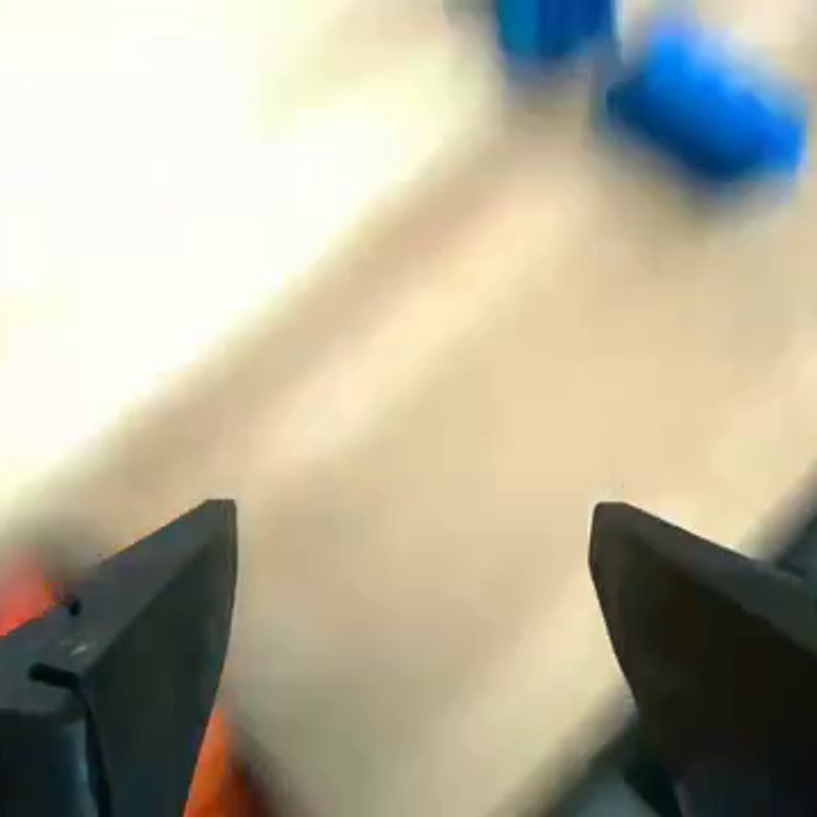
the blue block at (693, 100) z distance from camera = 23.0cm
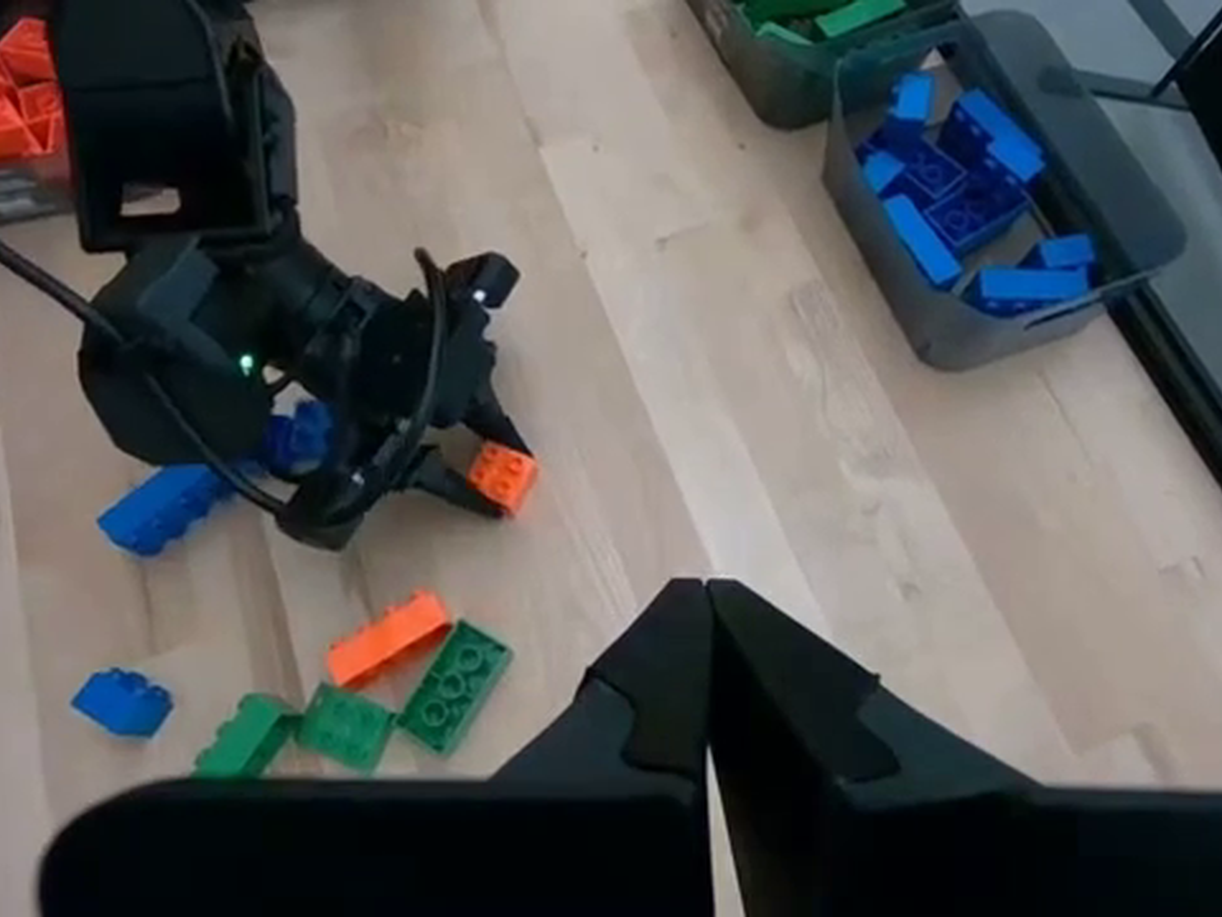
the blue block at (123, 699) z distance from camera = 41.8cm
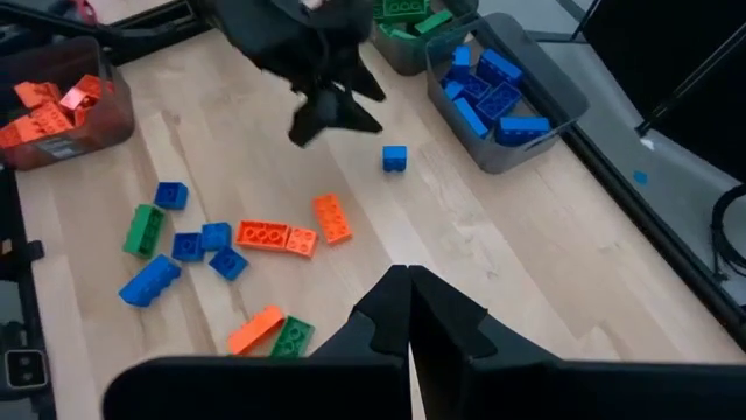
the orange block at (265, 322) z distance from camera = 42.5cm
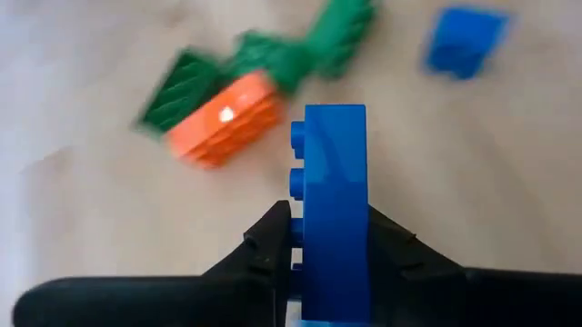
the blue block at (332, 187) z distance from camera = 8.7cm
